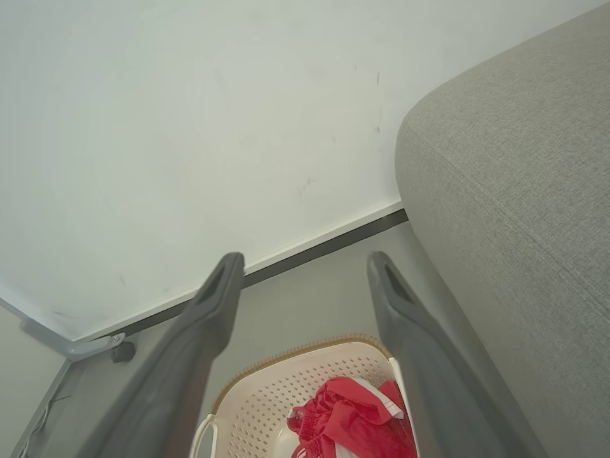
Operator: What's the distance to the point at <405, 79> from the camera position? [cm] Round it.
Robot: 60
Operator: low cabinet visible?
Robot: no
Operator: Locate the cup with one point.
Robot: not found
